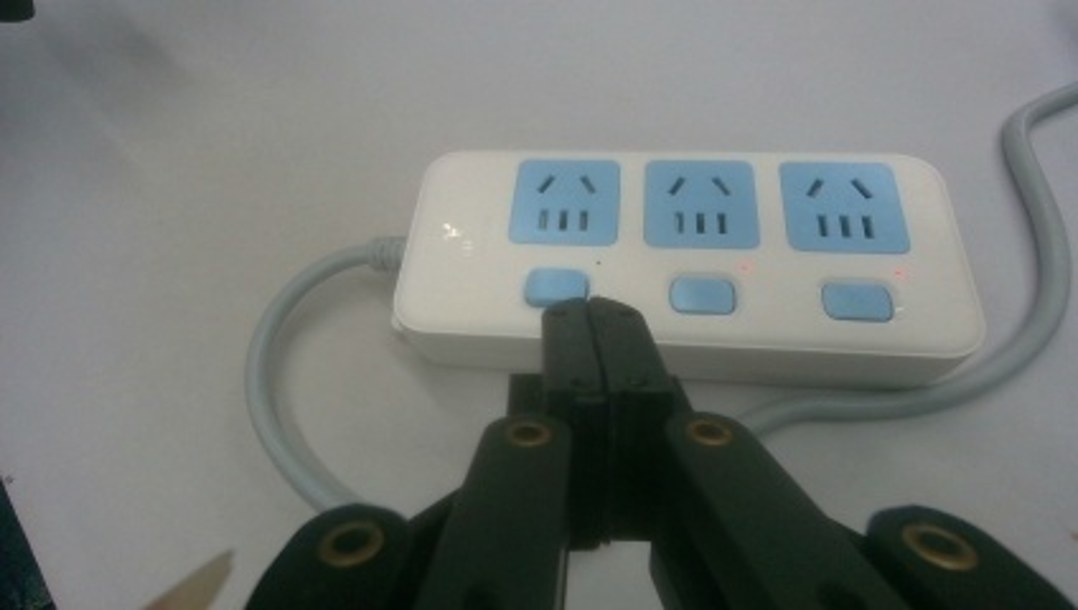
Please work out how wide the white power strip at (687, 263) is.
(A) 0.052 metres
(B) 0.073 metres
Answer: B
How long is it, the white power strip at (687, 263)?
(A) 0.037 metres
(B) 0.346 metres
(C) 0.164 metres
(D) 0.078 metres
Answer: C
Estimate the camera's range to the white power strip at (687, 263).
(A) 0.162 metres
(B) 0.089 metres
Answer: A
